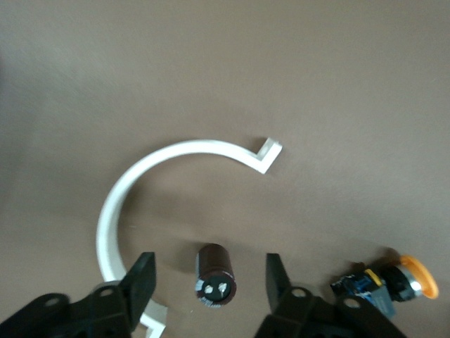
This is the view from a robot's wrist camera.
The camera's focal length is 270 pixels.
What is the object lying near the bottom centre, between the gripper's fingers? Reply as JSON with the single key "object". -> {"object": "dark cylindrical capacitor"}
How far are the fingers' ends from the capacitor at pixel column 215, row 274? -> ~3.1 centimetres.
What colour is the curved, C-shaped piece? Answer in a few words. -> White
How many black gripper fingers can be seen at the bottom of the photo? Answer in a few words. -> Two
